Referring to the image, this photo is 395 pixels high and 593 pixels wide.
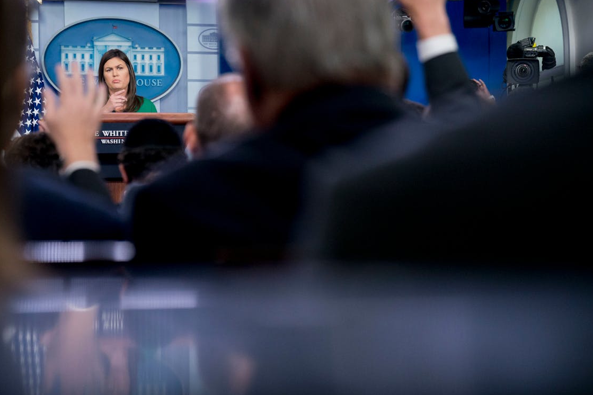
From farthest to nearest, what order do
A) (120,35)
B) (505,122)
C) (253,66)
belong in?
(120,35) > (253,66) > (505,122)

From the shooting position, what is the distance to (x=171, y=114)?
352cm

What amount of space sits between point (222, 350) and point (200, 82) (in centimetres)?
799

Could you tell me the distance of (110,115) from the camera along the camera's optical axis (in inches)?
142

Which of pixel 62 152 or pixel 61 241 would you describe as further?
pixel 62 152

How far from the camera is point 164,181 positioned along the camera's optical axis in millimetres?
868

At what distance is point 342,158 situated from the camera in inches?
22.6

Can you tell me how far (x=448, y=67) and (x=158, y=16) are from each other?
23.8ft

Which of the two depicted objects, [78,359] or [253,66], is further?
[253,66]

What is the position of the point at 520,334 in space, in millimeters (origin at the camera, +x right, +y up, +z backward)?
(64, -39, -203)

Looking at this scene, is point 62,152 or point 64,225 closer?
point 64,225

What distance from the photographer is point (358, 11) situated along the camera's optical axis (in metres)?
0.97

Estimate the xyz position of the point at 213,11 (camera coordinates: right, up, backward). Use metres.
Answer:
(-0.93, 2.09, -8.01)

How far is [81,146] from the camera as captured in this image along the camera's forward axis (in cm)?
136

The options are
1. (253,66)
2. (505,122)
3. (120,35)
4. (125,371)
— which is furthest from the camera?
(120,35)

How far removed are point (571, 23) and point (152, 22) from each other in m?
4.67

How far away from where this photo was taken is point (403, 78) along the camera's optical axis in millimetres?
1388

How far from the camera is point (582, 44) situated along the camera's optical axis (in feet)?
25.6

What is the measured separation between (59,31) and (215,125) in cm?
682

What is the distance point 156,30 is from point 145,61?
1.17 ft

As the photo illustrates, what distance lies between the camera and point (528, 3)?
906 cm

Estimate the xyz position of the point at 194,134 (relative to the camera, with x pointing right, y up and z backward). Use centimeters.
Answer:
(-23, 14, -160)

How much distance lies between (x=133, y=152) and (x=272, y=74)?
3.11ft
